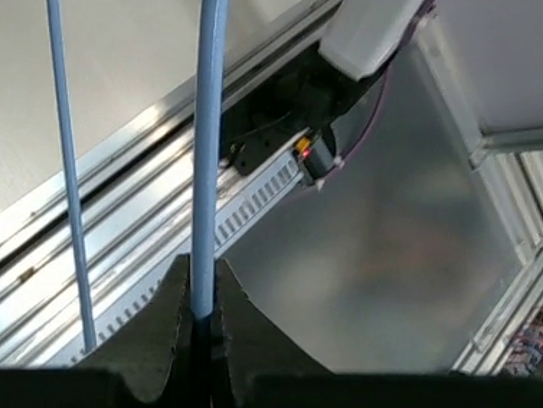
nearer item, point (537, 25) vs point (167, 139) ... Point (167, 139).
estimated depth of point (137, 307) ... 546 millimeters.
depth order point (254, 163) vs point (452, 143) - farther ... Point (452, 143).
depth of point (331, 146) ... 687 millimeters.
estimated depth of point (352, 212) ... 721 millimeters.
